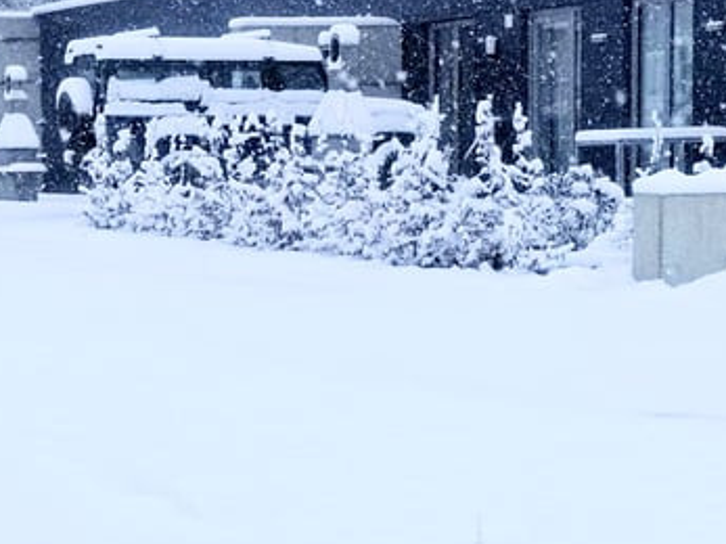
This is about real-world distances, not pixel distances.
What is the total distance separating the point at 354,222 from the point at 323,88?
802 cm

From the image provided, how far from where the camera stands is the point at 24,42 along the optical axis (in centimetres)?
3366

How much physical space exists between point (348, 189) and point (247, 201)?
1.34m

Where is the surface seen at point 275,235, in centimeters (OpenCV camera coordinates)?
(-85, -36, 1724)

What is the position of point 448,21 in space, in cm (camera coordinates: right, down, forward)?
(111, -328, 2360)

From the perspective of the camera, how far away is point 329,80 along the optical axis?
76.7 ft

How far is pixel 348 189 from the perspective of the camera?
648 inches

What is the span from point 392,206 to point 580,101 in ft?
21.4

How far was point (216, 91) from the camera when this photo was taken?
23.1 m

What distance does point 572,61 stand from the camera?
21.6 m

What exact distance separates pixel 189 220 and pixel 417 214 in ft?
14.4

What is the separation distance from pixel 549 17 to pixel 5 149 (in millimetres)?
10113

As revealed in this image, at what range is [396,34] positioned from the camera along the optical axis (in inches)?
948

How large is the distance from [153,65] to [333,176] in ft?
25.6

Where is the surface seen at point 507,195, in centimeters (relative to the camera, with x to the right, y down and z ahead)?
(117, -62, 1469)

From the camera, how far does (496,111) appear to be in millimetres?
22981

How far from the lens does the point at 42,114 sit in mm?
33808

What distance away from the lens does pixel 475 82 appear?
2322 centimetres
